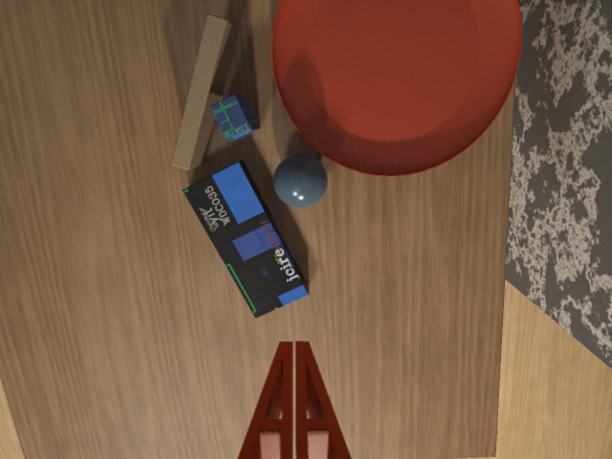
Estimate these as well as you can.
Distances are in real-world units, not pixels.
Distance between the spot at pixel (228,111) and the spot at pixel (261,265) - 0.169 m
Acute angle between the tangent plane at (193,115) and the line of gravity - 90 degrees
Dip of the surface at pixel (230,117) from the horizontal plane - 0 degrees
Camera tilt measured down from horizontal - 75 degrees
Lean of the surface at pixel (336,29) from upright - 90 degrees
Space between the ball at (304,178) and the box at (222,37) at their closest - 0.078 m
